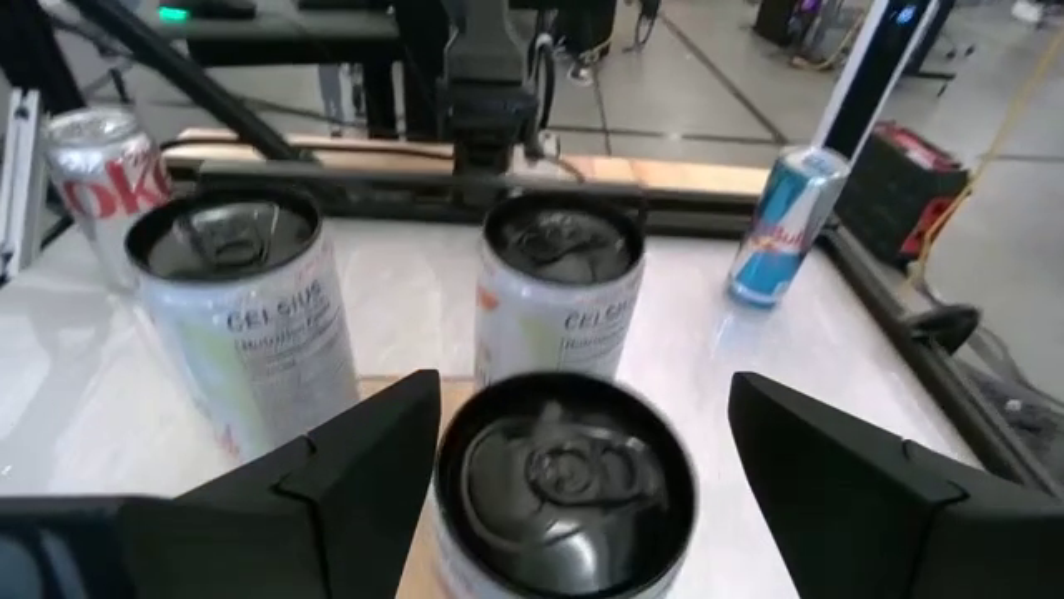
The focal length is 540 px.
(1) If the gripper always grabs whichever remaining object is closest to the camera, would it grab the blue-tabbed can at (810, 168) earlier than the dark-topped can at (562, 242)?
Solution: No.
(2) Tap the blue-tabbed can at (810, 168) on its side farthest from the dark-topped can at (562, 242). Does it scoot right or left as the camera sees it?
Solution: Left.
(3) Suppose the dark-topped can at (562, 242) and the blue-tabbed can at (810, 168) traded spots. Would the dark-topped can at (562, 242) then be farther from the camera than the blue-tabbed can at (810, 168)?
Solution: Yes.
(4) Suppose a pointer is wrongly resting on the black-topped can at (230, 250) instead of the dark-topped can at (562, 242). To fix it, should it slide right or left in the picture?
Solution: Right.
(5) If a person described the blue-tabbed can at (810, 168) as being to the left of the black-topped can at (230, 250) here, did they get it right?
Solution: No.
